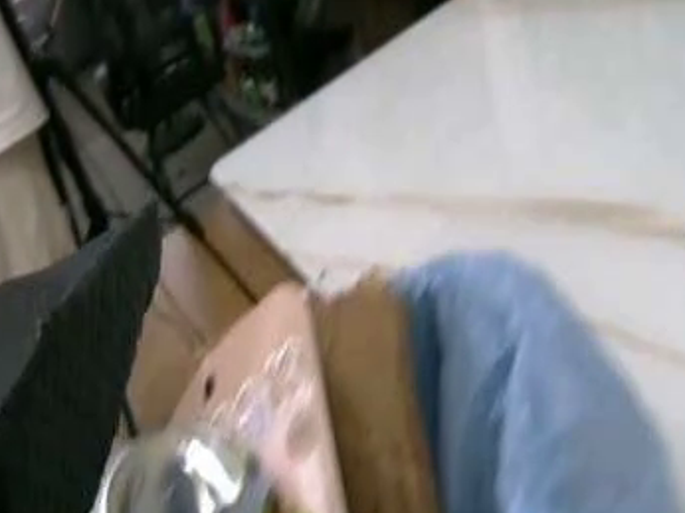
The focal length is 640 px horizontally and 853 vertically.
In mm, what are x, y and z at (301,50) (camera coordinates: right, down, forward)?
(-151, -572, 2333)

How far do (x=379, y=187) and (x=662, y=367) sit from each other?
333 millimetres

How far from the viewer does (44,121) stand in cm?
125.2

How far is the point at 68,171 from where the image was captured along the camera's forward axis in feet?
4.455

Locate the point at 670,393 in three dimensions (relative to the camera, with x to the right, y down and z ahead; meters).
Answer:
(0.172, 0.054, 0.331)

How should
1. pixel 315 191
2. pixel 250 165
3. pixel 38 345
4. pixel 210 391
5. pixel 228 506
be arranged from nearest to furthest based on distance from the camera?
pixel 38 345 → pixel 228 506 → pixel 210 391 → pixel 315 191 → pixel 250 165

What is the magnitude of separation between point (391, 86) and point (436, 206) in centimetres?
28.0

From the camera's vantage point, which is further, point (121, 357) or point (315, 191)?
point (315, 191)

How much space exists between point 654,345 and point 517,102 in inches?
12.51

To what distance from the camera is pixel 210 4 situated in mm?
3125

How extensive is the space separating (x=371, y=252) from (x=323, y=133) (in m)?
0.260

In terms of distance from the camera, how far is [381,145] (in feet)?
2.266

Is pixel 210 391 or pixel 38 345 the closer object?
pixel 38 345

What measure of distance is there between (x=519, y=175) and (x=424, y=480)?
0.389 metres

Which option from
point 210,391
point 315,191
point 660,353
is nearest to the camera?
point 210,391

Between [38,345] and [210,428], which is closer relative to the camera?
[38,345]

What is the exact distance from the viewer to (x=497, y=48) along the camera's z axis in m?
0.746

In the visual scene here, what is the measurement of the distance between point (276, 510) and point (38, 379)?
4.51 inches

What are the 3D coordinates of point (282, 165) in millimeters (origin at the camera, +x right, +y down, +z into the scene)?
(-74, -84, 774)

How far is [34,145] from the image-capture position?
1205 millimetres

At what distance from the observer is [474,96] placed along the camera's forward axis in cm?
68.7

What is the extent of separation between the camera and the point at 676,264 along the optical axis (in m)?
0.390

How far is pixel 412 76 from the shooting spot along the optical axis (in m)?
0.796
